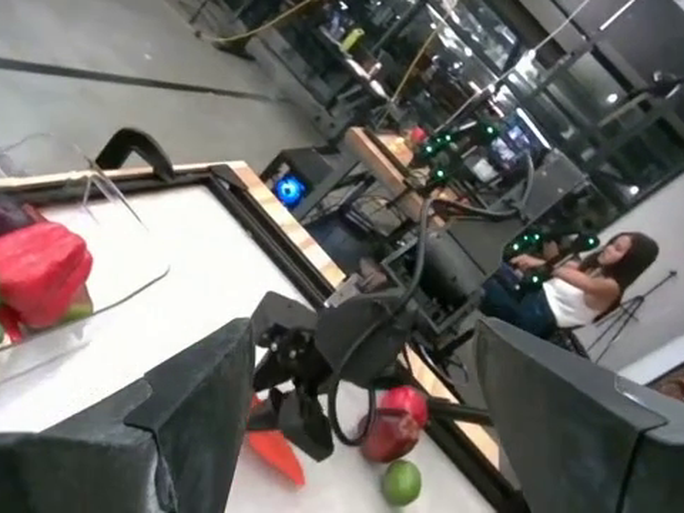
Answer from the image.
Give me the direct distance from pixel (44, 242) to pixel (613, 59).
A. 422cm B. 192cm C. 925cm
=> A. 422cm
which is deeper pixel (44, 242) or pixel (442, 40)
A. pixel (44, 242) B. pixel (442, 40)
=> B. pixel (442, 40)
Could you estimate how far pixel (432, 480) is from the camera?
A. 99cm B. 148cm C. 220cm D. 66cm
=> D. 66cm
